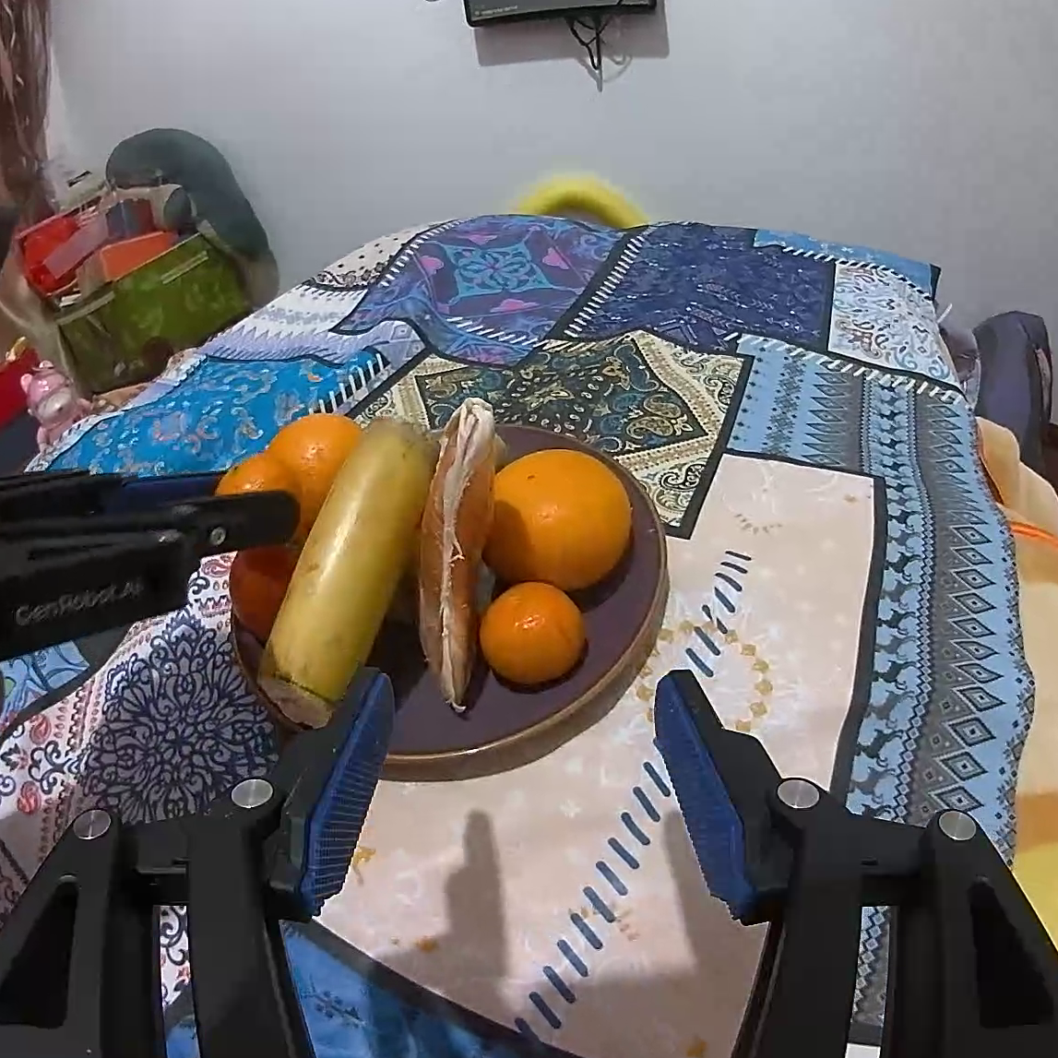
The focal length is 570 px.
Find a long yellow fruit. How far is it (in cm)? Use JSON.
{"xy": [354, 555], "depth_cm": 18.1}
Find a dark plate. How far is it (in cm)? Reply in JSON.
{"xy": [508, 726], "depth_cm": 18.3}
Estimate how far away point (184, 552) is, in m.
0.117
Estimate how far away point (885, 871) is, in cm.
5.9
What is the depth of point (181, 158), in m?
1.053
